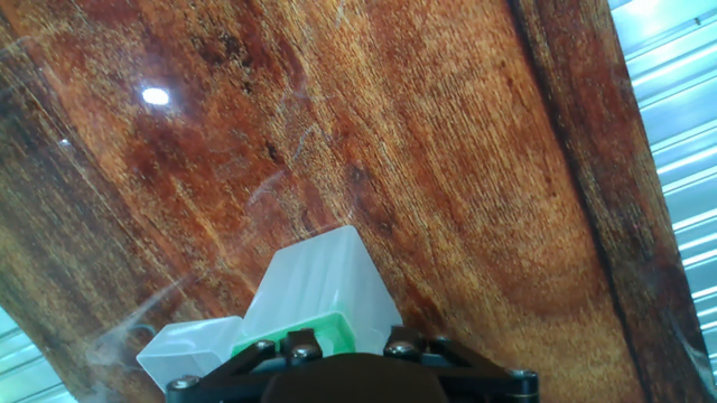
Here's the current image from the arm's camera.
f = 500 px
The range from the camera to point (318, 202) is 0.436 metres.
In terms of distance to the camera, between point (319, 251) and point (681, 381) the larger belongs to point (681, 381).
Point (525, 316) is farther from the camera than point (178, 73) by 0.086 metres.
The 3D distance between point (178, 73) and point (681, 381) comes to 0.550 metres.
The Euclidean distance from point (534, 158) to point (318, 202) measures 0.182 metres.
